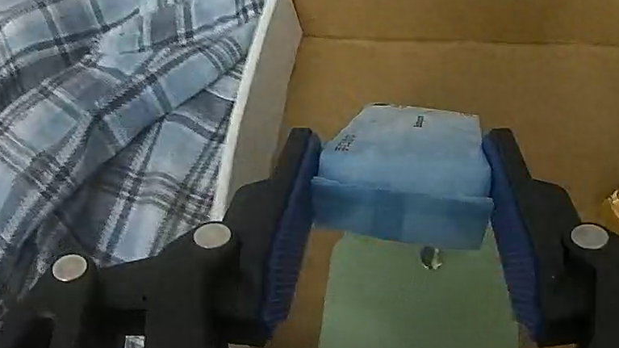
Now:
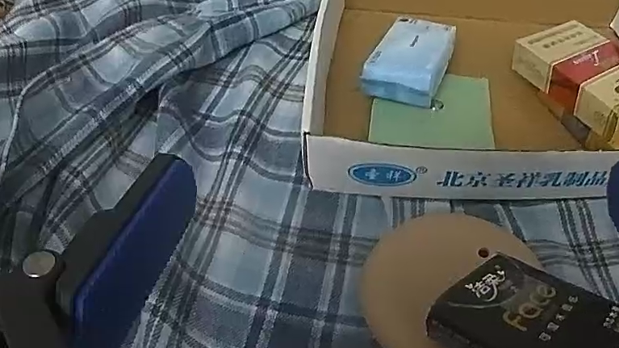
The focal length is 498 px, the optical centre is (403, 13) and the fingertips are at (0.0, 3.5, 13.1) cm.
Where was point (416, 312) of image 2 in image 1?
out of view
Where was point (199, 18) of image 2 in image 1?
[97, 73]
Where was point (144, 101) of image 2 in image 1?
[23, 253]
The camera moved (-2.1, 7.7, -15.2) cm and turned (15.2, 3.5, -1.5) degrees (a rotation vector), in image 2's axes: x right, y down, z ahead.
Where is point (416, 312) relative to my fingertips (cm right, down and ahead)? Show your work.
Same point in image 1: out of view, so can't triangulate
Depth ≈ 16.8 cm
Right of the camera ≈ 0.5 cm
Down from the camera ≈ 11.6 cm
From the fingertips = (right, down, depth) - fingertips = (0.5, 11.6, 16.8) - (0.0, 3.5, 13.1) = (0.5, 8.1, 3.7) cm
Between the fingers? no
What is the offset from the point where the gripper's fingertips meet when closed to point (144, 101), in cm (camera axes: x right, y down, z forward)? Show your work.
Same point in image 1: (23, 253)
Lens distortion: too large to triangulate
Depth ≈ 25.3 cm
Right of the camera ≈ -14.8 cm
Down from the camera ≈ 5.0 cm
From the fingertips = (right, down, depth) - fingertips = (-14.8, 5.0, 25.3) - (0.0, 3.5, 13.1) = (-14.8, 1.5, 12.2) cm
Between the fingers? no
